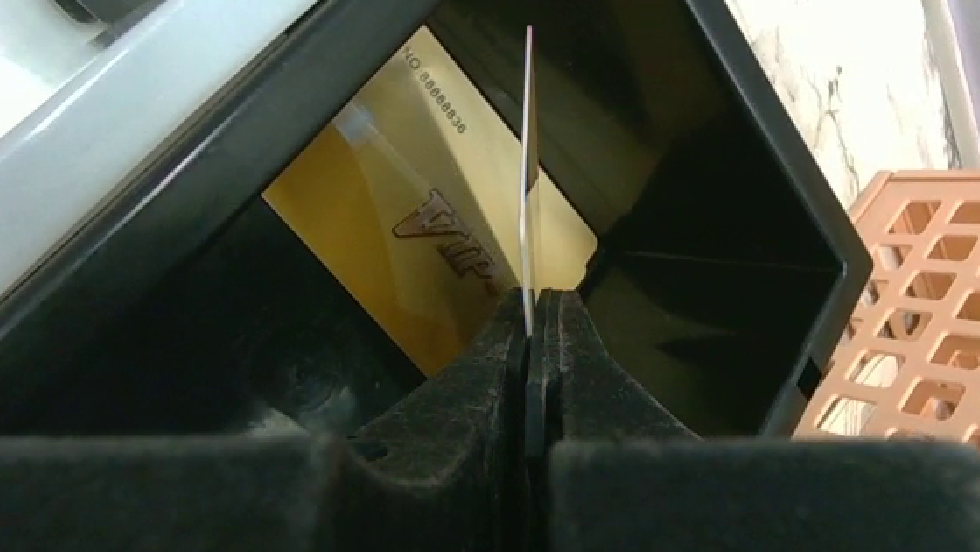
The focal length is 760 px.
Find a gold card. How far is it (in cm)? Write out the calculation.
Pixel: (396, 193)
Opposite edges: (342, 283), (508, 127)
Size in the image = √((508 - 342)² + (283 - 127)²) = 228 px
Physical size ≈ 5.8 cm
Depth = focal length · physical size / size in the image = 760 · 5.8 / 228 = 19.3 cm
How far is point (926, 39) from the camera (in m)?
0.354
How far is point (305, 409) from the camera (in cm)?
16.6
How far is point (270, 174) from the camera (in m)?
0.090
